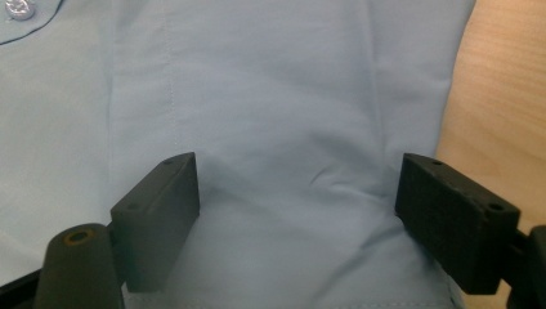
camera-to-surface at (325, 165) distance: 100 millimeters.
the surface at (509, 187) z distance from camera: 108 millimeters.
the surface at (325, 165) to the surface at (509, 187) straight line: 75 millimeters.
